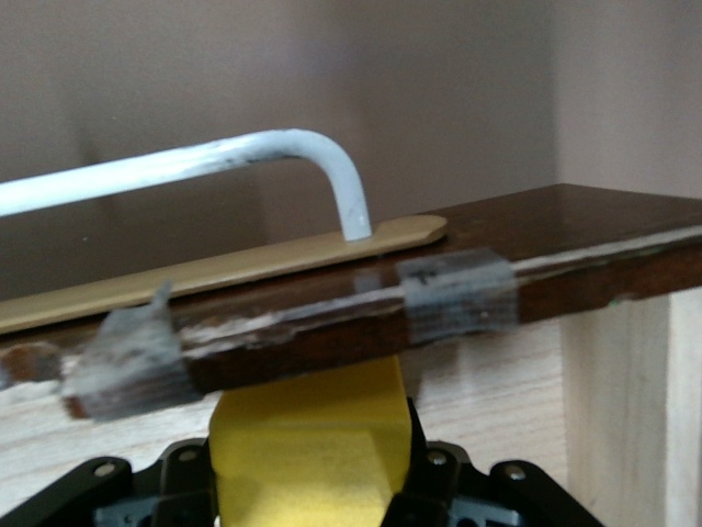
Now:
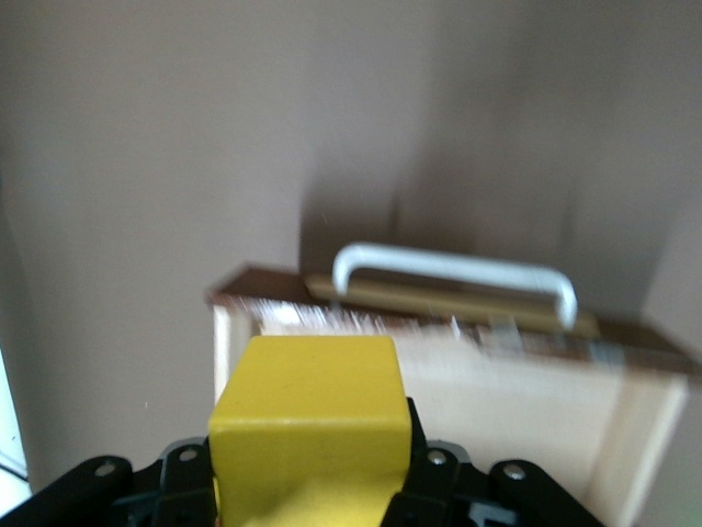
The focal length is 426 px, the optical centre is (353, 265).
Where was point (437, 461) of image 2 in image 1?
on the gripper
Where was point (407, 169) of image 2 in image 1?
[77, 90]
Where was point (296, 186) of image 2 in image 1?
out of view
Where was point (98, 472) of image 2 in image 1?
on the gripper
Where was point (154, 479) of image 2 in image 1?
on the gripper
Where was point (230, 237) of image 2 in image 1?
out of view
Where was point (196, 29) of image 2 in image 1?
out of view
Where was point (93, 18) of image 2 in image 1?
out of view
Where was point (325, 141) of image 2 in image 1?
out of view
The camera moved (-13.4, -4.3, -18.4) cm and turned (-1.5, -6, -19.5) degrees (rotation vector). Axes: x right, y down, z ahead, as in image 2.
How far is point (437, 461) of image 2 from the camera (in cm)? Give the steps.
In image 1: it moves with the camera, so can't triangulate
Estimated depth ≈ 11.2 cm
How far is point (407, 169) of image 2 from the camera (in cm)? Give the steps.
In image 1: (77, 90)
Lens distortion: small
Corrected for the turn = (77, 90) rotated by (1.5, 6, 19.5) degrees = (204, 14)
Parallax in x = 204 − 407 = -203 px
Pixels from centre = 204 − 353 = -149 px
Depth = (focal length × move right − pixels from centre × move ahead) / parallax = (426 × (-13.4) − (-149) × (-18.4)) / (-203) = (-5708.4 − 2741.6) / (-203) = -8450 / (-203) = 41.6 cm
